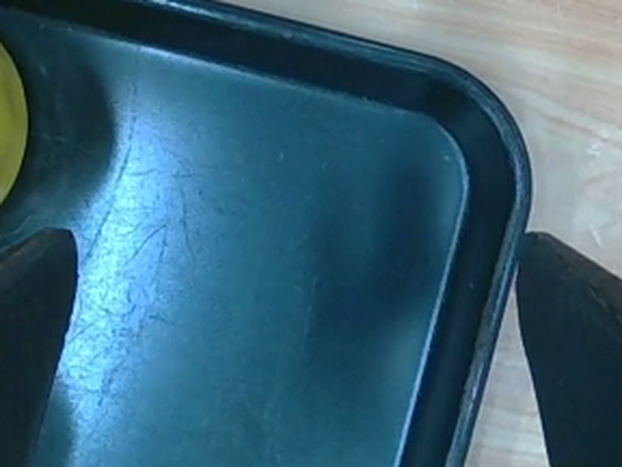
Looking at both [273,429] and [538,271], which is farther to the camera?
[273,429]

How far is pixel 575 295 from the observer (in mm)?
118

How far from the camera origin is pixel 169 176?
266mm

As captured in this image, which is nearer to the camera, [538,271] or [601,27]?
[538,271]

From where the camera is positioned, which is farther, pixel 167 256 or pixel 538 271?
pixel 167 256

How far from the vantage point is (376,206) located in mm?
262

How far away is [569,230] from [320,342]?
0.084 metres

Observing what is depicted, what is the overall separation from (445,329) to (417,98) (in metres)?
0.071

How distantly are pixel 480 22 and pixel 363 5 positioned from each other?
3.7 cm

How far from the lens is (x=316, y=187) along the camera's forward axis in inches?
10.35

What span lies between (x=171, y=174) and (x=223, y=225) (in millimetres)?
23

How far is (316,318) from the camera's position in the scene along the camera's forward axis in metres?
0.266

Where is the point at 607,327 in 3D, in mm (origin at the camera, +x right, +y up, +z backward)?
(37, -11, -104)

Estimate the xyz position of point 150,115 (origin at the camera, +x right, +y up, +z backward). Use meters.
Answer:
(-0.051, 0.037, -0.265)

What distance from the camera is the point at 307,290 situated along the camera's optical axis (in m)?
0.265

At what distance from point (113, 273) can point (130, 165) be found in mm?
35

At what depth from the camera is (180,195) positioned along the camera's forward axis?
0.266m

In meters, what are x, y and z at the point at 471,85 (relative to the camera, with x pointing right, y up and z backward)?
(0.046, 0.042, -0.234)

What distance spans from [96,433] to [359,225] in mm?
106

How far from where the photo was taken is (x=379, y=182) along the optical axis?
0.857 ft

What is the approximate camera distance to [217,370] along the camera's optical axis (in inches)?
10.60
